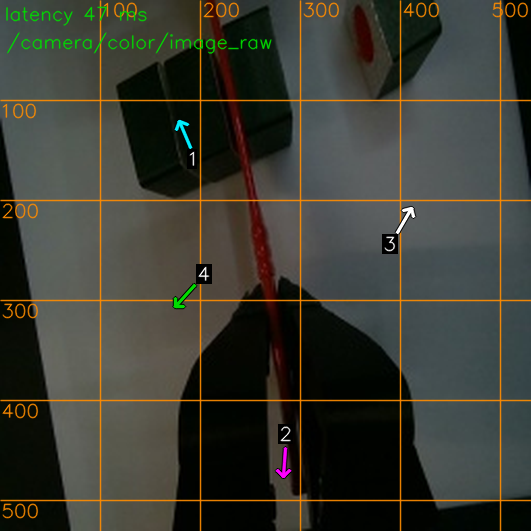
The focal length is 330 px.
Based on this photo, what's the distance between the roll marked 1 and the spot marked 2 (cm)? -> 14.7
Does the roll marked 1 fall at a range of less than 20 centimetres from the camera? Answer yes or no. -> Yes
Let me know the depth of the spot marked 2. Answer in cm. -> 18.0
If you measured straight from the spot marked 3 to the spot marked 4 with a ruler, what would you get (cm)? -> 13.5
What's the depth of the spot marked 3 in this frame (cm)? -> 16.8
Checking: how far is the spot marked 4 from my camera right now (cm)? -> 18.5
